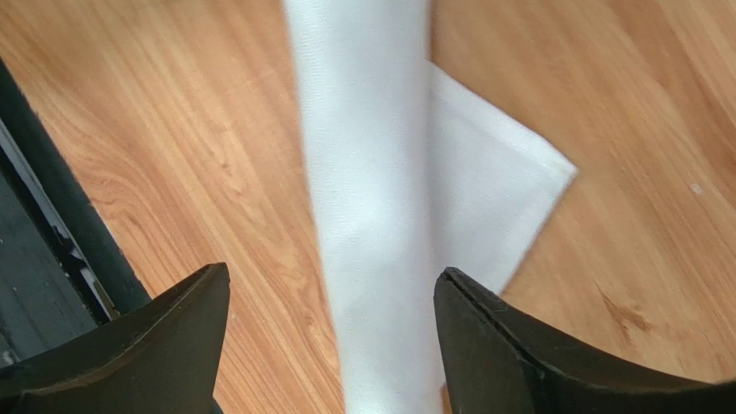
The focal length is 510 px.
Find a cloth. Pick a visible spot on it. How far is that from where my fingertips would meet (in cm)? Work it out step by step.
Where the fingertips would meet: pixel (328, 277), depth ~ 14.9 cm
Cloth: pixel (437, 181), depth ~ 22.9 cm
Forward = object depth - fingertip depth = 22.9 - 14.9 = 8.0 cm
Right of the fingertips ~ 4.8 cm
Down from the fingertips ~ -3.4 cm
Straight-line distance = sqrt(forward**2 + right**2 + down**2) = sqrt(8.0**2 + 4.8**2 + (-3.4)**2) = 9.9 cm
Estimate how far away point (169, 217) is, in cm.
27.0
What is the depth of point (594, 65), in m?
0.205
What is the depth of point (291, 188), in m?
0.249
